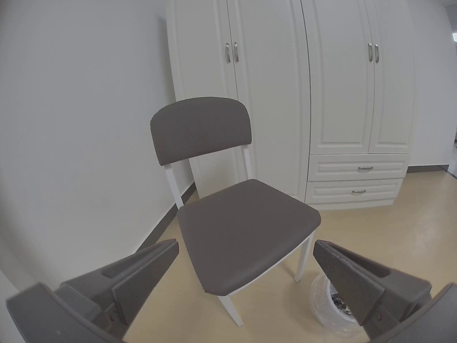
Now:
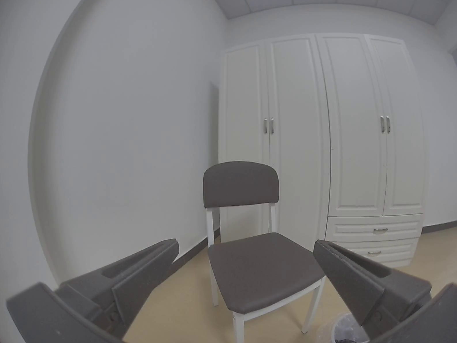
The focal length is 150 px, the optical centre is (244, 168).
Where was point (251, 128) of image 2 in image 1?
[211, 59]
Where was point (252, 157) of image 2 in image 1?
[216, 94]
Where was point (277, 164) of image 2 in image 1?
[246, 97]
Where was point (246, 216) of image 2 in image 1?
[219, 163]
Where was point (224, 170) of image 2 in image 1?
[179, 112]
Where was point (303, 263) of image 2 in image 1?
[289, 216]
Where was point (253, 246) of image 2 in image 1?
[228, 200]
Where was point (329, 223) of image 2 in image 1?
[311, 162]
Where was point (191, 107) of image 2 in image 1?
[135, 48]
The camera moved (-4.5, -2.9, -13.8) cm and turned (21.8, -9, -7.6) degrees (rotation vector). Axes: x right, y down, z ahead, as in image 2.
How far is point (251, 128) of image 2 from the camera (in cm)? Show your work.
Same point in image 1: (211, 59)
Lens distortion: too large to triangulate
Estimated depth ≈ 104.3 cm
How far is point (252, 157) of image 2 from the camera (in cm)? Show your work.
Same point in image 1: (216, 94)
Lens distortion: too large to triangulate
Estimated depth ≈ 104.8 cm
